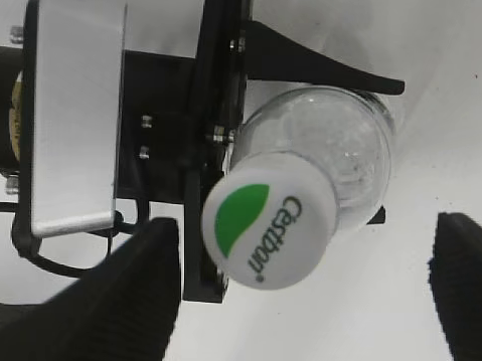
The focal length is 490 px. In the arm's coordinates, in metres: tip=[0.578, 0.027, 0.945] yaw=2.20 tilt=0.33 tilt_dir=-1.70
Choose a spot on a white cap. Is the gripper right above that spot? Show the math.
White cap: pixel (271, 218)
Where the gripper would land: (307, 253)
Error right in the image ≈ -0.008 m
Error up in the image ≈ 0.009 m
Image right, in the arm's axes = (cos(yaw), sin(yaw)) = (cos(2.20), sin(2.20)) = (-0.589, 0.808)
Image up, in the arm's axes = (-sin(yaw), cos(yaw)) = (-0.808, -0.589)
Move = error right × image right + error up × image up = -0.008 × (-0.589, 0.808) + 0.009 × (-0.808, -0.589) = (-0.003, -0.012) m
New position = tip + move = (0.578, 0.027) + (-0.003, -0.012) = (0.575, 0.015) m
Length of the move = √((-0.003)² + (-0.012)²) = 0.012 m
Lined up (within 0.02 m)? 0.012 < 0.02, so yes
